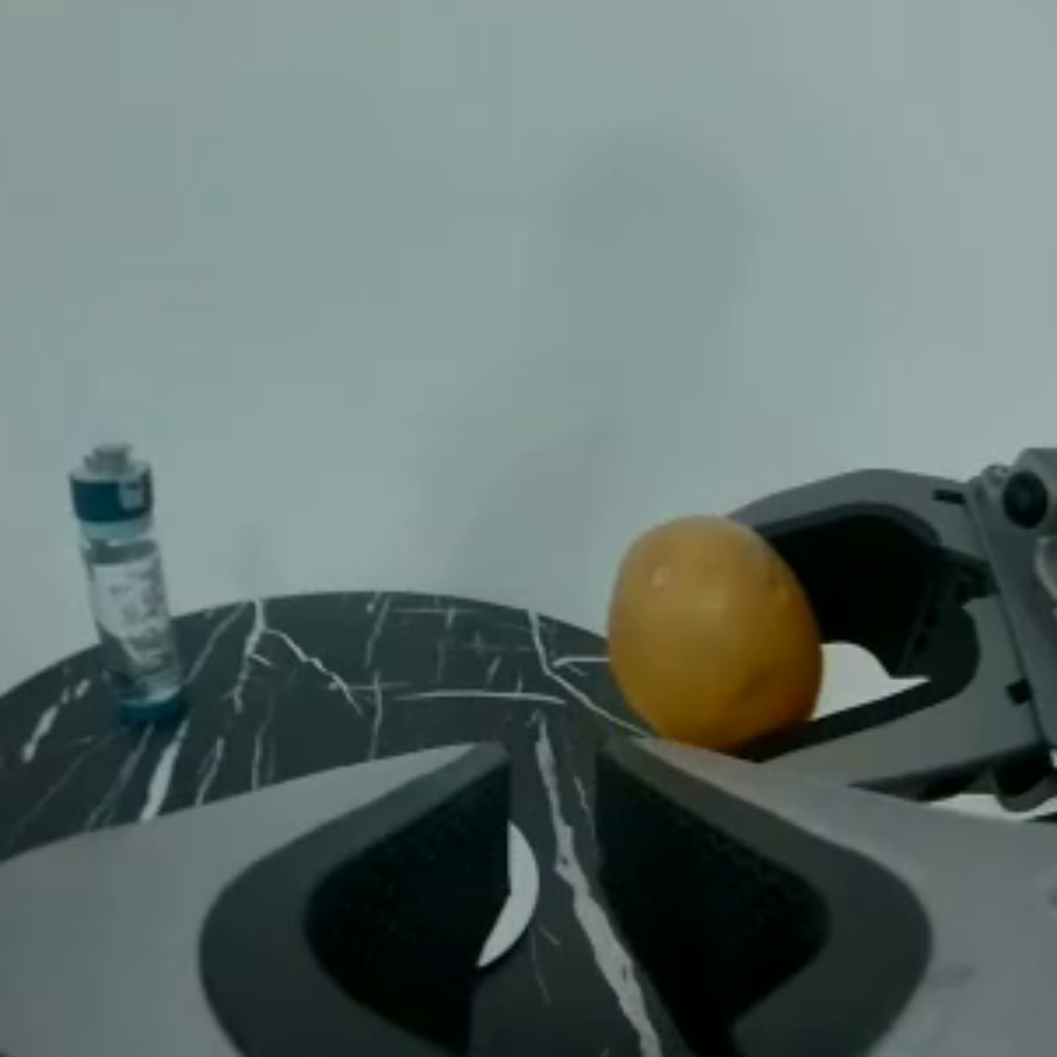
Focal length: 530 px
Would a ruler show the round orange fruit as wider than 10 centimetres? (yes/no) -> No
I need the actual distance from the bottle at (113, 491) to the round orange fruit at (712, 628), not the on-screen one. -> 45.6 centimetres
